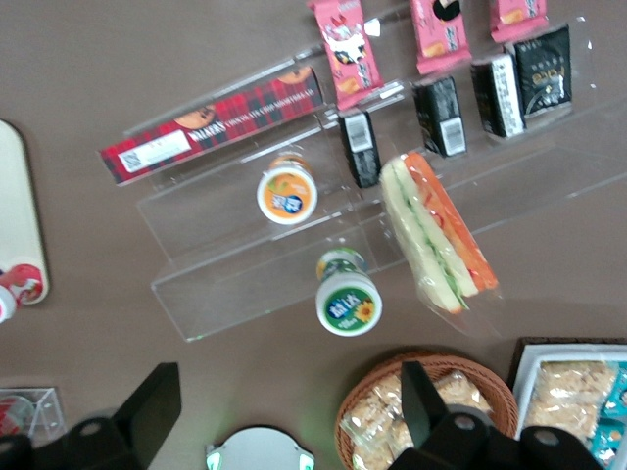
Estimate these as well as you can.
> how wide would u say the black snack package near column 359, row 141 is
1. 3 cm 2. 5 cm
1
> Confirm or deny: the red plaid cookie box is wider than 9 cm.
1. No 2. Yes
1
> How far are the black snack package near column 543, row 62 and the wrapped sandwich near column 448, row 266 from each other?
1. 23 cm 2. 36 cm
1
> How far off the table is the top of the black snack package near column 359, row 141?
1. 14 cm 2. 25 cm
1
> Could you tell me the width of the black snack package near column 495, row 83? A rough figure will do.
4 cm.
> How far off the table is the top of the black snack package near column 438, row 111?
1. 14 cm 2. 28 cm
1
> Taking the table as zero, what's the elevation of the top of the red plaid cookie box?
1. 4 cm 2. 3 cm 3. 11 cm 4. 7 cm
3
